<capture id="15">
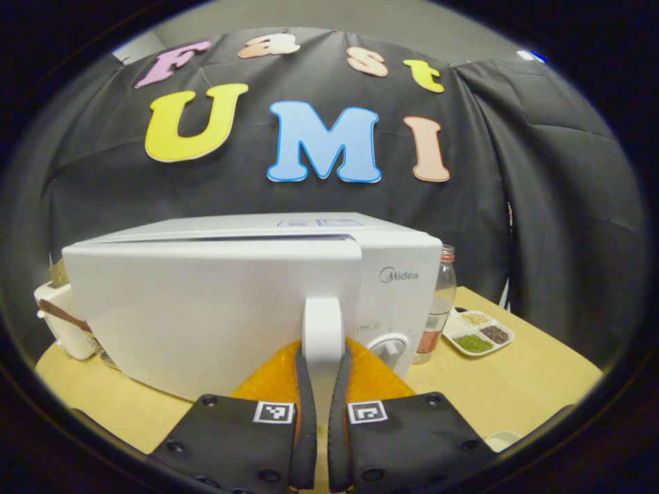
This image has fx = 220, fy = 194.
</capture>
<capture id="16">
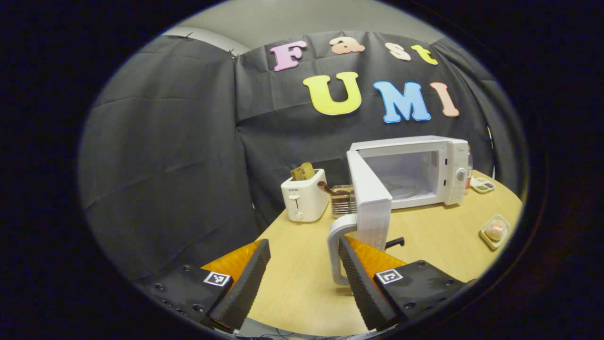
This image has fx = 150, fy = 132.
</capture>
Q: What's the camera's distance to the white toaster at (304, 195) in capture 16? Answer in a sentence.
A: The depth of the white toaster at (304, 195) in capture 16 is 52.3cm.
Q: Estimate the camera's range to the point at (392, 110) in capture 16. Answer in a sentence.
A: Measured from the camera, the point at (392, 110) in capture 16 is 72.7cm away.
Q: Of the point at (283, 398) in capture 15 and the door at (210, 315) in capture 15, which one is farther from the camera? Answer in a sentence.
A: Ranking the door at (210, 315) in capture 15 and the point at (283, 398) in capture 15 by depth, the farther comes out as the door at (210, 315) in capture 15.
